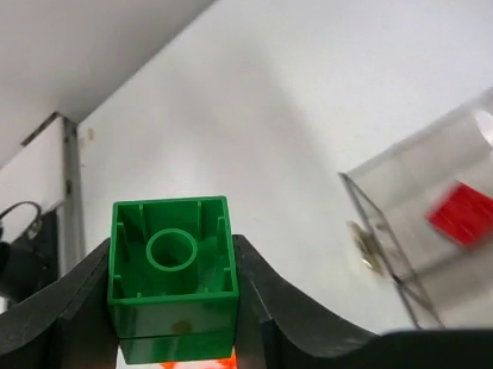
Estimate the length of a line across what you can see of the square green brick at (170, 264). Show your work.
Physical size: about 3.6 cm
Endpoints: (167, 200), (175, 335)
Apparent size = sqrt((175 - 167)^2 + (335 - 200)^2) = 135 px
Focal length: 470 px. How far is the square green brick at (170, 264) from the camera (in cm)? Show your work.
Depth = focal length * physical size / apparent size = 470 * 3.6 / 135 = 12.5 cm
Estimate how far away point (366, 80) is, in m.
0.410
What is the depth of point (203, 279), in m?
0.131
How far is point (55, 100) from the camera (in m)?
0.783
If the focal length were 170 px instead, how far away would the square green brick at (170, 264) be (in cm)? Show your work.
Depth = focal length * physical size / apparent size = 170 * 3.6 / 135 = 4.5 cm
